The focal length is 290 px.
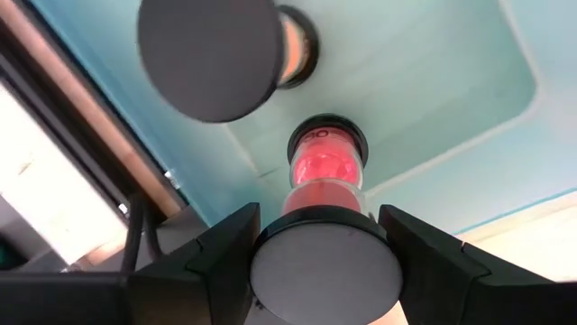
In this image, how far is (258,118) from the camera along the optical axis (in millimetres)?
197

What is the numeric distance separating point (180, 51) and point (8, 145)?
26.9cm

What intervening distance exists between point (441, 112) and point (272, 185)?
11.9 centimetres

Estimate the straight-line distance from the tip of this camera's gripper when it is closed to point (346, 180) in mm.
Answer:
29

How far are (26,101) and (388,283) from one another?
26.7 cm

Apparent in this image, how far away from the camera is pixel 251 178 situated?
0.214 metres

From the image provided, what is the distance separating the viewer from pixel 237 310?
81 millimetres

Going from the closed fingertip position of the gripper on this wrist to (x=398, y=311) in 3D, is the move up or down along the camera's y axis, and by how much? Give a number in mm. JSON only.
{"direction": "down", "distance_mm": 96}

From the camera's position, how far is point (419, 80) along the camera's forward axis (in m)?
0.169

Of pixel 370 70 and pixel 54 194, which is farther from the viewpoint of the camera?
pixel 54 194

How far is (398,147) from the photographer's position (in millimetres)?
185

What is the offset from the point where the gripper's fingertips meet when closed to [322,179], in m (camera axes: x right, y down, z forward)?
(0.002, -0.014, 0.001)

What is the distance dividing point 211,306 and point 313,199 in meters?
0.047

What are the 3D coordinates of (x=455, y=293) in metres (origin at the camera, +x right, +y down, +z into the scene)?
(0.036, 0.028, 0.063)

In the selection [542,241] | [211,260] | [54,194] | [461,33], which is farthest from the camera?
[54,194]

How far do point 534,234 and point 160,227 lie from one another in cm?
26.3

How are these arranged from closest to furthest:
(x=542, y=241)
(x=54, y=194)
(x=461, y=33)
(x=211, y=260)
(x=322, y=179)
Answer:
(x=211, y=260), (x=322, y=179), (x=461, y=33), (x=542, y=241), (x=54, y=194)

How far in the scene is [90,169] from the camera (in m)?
0.221

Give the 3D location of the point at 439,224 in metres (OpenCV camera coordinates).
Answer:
(0.100, 0.040, 0.196)

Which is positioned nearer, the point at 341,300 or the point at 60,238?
the point at 341,300

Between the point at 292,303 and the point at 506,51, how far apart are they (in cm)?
16.9

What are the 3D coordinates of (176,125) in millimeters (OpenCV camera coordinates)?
(-83, -29, 212)

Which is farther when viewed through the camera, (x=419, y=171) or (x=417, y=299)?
(x=419, y=171)

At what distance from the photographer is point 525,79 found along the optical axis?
15.8 centimetres

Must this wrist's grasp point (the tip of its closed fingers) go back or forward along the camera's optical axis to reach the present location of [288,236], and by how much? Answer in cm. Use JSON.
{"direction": "back", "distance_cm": 3.1}

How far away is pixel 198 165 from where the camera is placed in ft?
0.718

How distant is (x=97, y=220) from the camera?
0.259 metres
